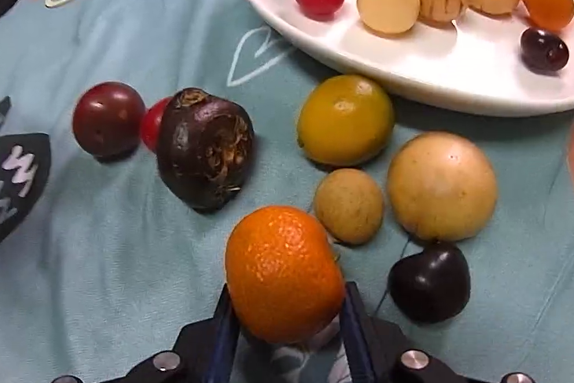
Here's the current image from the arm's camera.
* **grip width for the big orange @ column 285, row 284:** 0.034 metres
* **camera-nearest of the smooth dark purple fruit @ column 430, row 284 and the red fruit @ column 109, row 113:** the smooth dark purple fruit
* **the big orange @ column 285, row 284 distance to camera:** 0.099 metres
